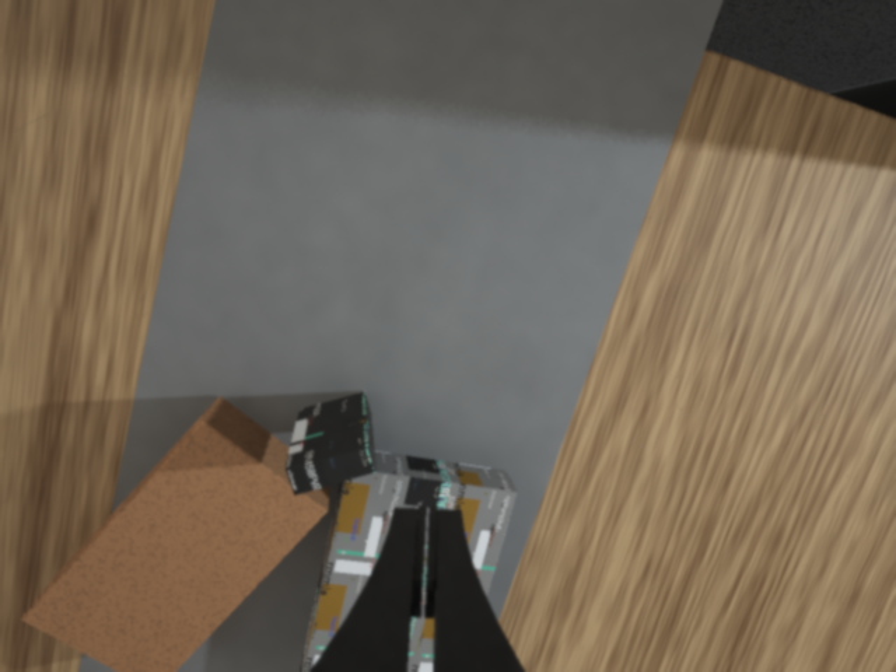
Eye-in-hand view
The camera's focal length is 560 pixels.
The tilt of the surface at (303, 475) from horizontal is 0 deg.
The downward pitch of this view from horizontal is 73 deg.
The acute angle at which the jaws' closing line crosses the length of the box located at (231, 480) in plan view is 49 deg.
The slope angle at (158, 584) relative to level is 0 deg.
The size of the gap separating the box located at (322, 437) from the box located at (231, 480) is 12 millimeters.
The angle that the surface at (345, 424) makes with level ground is 90 deg.
